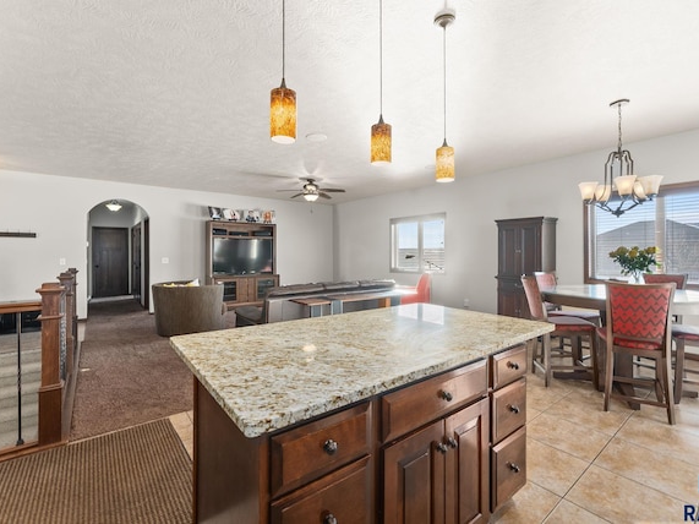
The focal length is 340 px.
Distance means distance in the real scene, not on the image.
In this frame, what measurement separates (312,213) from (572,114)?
6758mm

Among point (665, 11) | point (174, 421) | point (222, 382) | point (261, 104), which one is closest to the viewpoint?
point (222, 382)

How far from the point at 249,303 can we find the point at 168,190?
118 inches

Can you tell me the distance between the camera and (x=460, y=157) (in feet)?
16.8

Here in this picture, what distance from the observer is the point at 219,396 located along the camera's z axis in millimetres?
939

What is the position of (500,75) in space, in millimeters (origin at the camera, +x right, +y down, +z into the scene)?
(1216, -1511, 2788)

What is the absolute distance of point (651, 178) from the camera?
323 cm

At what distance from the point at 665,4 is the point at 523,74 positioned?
2.85ft

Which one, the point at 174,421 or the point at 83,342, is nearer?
the point at 174,421

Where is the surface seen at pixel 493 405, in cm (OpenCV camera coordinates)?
(63, 63, 150)

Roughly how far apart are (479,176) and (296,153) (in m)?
3.47

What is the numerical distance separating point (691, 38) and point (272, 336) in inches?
131

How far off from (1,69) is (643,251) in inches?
228

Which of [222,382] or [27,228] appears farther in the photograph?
[27,228]

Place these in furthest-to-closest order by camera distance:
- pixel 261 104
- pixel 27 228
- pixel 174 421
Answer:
pixel 27 228, pixel 261 104, pixel 174 421

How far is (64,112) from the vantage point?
3.43 m

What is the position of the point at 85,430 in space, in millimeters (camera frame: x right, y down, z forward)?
(-1935, 1230, 2497)

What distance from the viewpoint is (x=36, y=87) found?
9.57 feet

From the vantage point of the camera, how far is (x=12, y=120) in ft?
11.9

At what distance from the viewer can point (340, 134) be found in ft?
13.4

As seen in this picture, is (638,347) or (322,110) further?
(322,110)

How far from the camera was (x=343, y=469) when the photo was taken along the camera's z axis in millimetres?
984

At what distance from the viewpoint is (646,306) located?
259cm
